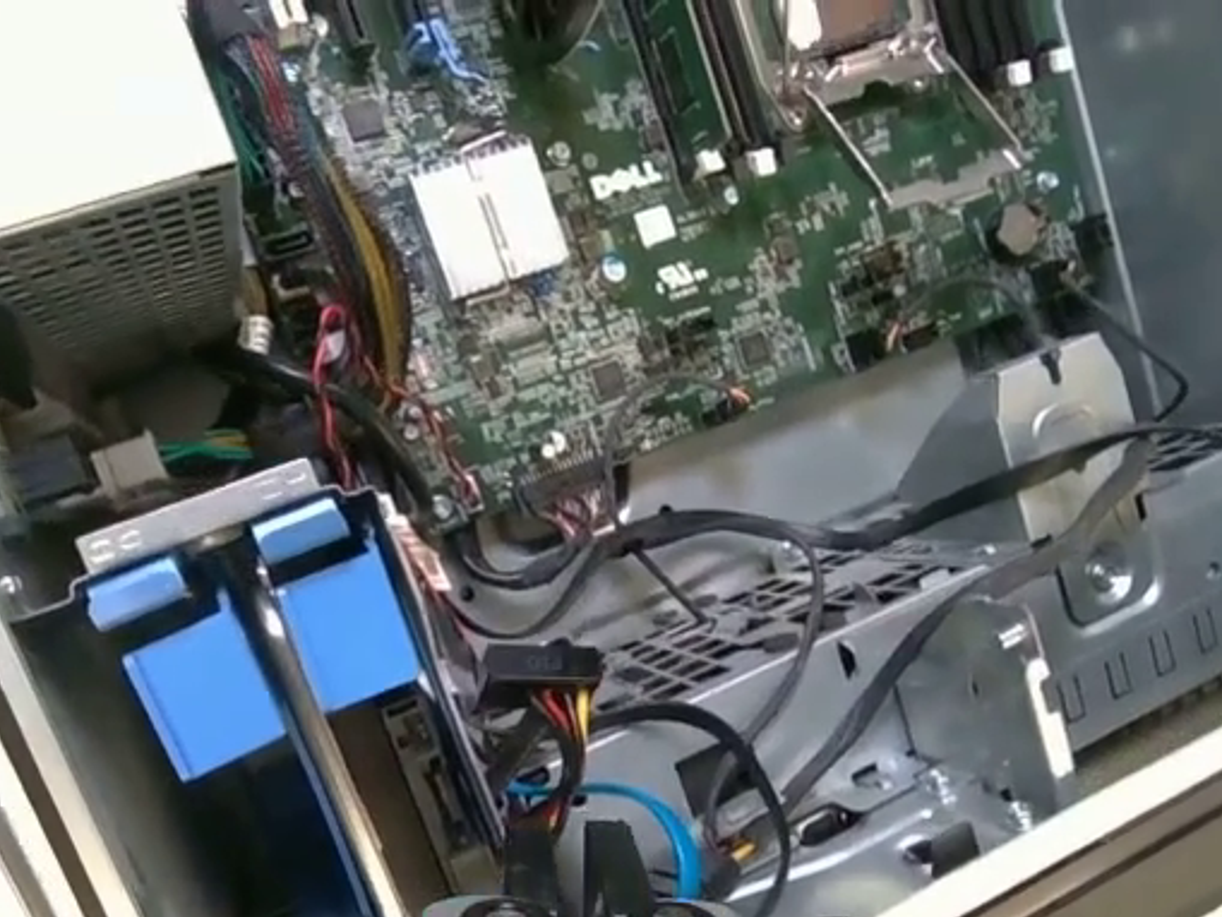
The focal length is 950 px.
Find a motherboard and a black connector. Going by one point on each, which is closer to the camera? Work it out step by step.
Motherboard: pixel (603, 241), depth: about 33.3 cm
Black connector: pixel (517, 670), depth: about 18.6 cm
Compare the depths: 18.6 < 33.3
Closer to the camera: black connector
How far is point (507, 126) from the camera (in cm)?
32.2
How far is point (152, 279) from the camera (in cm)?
21.3
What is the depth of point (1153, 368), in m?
0.388
